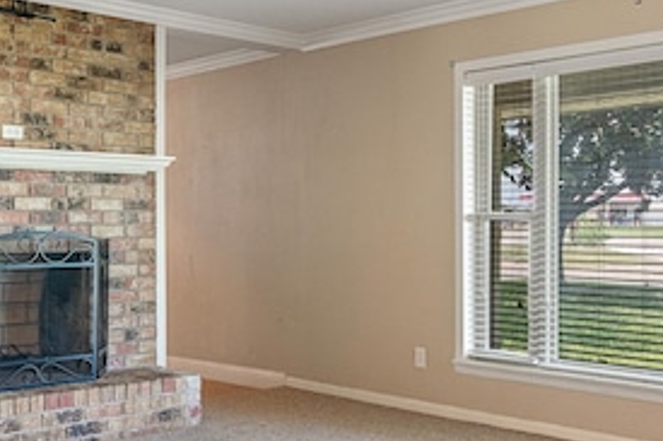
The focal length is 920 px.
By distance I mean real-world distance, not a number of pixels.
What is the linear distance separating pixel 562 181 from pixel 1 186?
3.00 metres

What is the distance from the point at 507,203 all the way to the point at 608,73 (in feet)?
3.01

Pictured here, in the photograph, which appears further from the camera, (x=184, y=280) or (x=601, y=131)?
(x=184, y=280)

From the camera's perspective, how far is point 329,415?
214 inches

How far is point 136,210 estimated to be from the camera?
17.8 ft

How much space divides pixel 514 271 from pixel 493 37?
1.33m

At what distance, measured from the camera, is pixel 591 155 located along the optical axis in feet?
15.7

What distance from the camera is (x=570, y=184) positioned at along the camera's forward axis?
193 inches

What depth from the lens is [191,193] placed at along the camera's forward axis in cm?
715

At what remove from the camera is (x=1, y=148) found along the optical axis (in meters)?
4.82

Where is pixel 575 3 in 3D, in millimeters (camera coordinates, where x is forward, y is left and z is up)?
(4845, -1283, 1143)

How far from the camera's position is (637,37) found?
4582mm

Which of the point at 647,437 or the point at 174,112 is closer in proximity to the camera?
the point at 647,437

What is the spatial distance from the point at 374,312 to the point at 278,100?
1693mm

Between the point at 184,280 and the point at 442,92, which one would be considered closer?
the point at 442,92

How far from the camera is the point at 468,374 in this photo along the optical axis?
17.4ft

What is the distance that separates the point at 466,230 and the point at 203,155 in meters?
2.53

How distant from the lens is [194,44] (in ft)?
20.8

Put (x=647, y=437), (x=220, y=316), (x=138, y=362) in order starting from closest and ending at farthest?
(x=647, y=437)
(x=138, y=362)
(x=220, y=316)

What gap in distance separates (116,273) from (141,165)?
2.11ft

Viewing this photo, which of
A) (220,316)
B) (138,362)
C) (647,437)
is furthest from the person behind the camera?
(220,316)

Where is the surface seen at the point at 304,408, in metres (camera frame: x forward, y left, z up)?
(5.63, 0.16, -1.15)

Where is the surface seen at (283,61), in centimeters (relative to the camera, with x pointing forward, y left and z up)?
(644, 34, 111)
